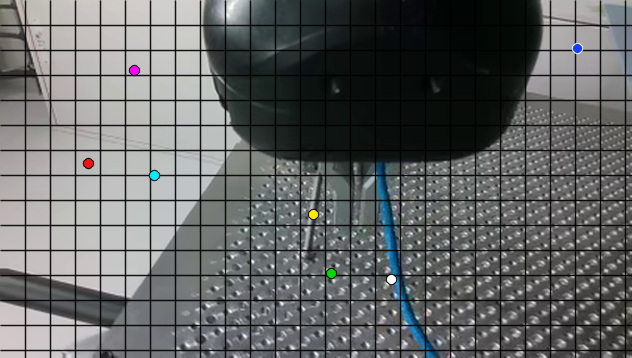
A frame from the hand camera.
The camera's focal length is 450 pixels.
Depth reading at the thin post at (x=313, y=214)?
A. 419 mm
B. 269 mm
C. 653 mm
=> A
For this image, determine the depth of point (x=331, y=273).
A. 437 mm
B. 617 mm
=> A
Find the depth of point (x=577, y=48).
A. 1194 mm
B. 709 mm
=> A
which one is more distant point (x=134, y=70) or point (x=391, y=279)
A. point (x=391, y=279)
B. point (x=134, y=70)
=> B
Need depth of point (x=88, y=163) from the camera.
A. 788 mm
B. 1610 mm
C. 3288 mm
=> B
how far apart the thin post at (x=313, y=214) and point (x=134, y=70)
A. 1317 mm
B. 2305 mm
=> A
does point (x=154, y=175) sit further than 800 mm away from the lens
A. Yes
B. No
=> A
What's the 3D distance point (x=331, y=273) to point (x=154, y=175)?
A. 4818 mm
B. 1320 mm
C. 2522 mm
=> B
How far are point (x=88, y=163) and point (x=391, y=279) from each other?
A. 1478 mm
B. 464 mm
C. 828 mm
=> A
